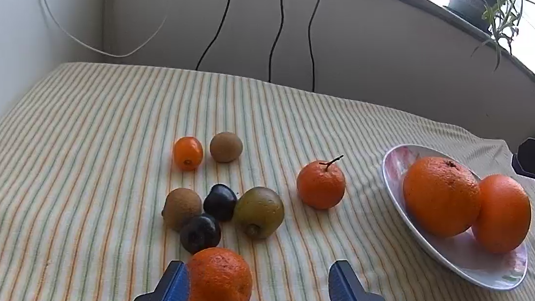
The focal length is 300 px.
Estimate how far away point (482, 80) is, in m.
0.544
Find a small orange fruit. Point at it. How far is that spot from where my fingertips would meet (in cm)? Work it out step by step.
Where the fingertips would meet: pixel (258, 267), depth: about 13.1 cm
Small orange fruit: pixel (187, 152), depth: about 22.5 cm
Ahead = object depth - fingertip depth = 22.5 - 13.1 = 9.4 cm
Right of the fingertips: about -5.4 cm
Down from the fingertips: about -6.2 cm
Total distance = sqrt(ahead^2 + right^2 + down^2) = sqrt(9.4^2 + (-5.4)^2 + (-6.2)^2) = 12.5 cm
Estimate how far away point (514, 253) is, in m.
0.206
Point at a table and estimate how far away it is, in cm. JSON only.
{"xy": [68, 167], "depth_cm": 20.4}
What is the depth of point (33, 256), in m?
0.144
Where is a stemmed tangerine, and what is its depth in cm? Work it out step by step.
Location: (321, 184)
Edges: (296, 187), (346, 181)
Size in pixels = sqrt((346 - 296)^2 + (187 - 181)^2) = 50 px
Real size: about 3.8 cm
Distance = focal length * real size / size in pixels = 300 * 3.8 / 50 = 22.8 cm
